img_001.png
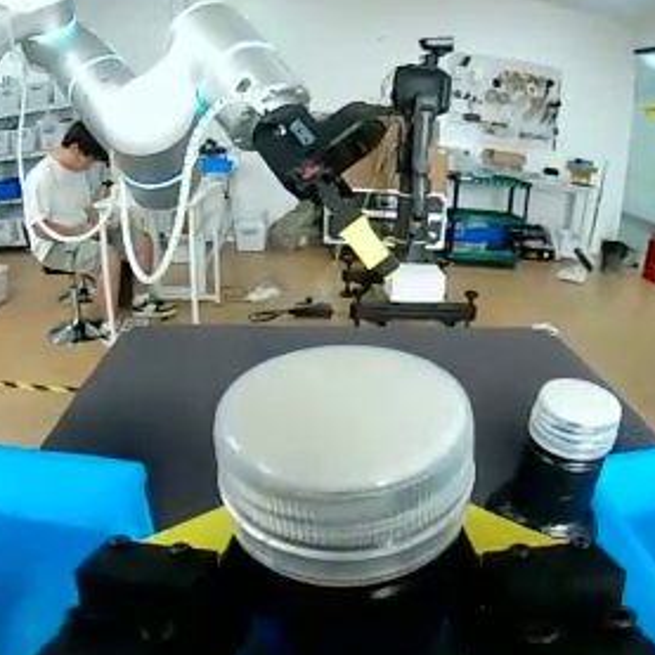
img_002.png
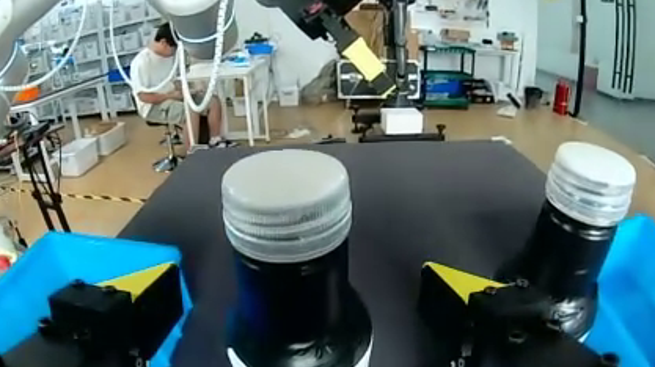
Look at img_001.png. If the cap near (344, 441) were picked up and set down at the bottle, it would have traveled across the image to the right.
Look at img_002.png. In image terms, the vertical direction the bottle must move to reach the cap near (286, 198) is up.
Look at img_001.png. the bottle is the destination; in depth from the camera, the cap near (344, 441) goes farther
